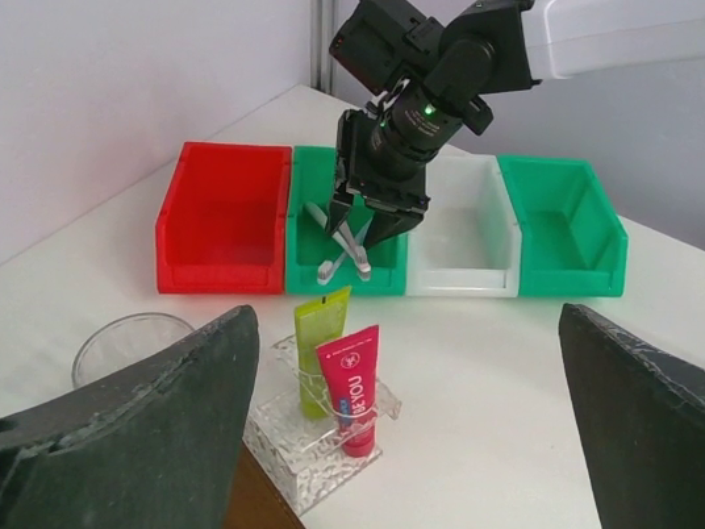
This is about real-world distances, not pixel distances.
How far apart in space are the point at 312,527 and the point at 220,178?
399 mm

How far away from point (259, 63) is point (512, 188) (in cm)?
41.7

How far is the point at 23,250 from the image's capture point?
635 mm

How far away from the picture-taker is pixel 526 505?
46.1 cm

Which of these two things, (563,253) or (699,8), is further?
(563,253)

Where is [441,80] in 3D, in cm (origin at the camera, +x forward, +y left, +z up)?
(39.9, -6.5, 13.3)

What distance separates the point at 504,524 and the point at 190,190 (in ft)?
1.512

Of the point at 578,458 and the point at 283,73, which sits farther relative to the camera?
the point at 283,73

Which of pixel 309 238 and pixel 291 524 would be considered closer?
pixel 291 524

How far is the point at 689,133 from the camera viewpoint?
0.674 metres

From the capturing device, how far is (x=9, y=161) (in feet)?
1.890

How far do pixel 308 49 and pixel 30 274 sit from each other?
519 mm

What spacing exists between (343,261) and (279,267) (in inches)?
2.52

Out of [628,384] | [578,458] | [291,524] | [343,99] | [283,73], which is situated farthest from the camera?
[343,99]

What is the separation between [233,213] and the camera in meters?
0.689

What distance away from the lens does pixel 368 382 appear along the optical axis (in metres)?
0.417

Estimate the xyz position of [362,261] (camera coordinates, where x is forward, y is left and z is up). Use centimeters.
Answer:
(55.3, -1.1, 0.4)

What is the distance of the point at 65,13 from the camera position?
0.553m

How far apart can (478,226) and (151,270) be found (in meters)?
0.377

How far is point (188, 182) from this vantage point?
63.5 cm

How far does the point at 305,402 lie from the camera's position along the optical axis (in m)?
0.489

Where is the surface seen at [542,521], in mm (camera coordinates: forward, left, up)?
(452, -156, -211)

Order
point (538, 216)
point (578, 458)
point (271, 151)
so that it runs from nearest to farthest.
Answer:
point (578, 458) < point (271, 151) < point (538, 216)
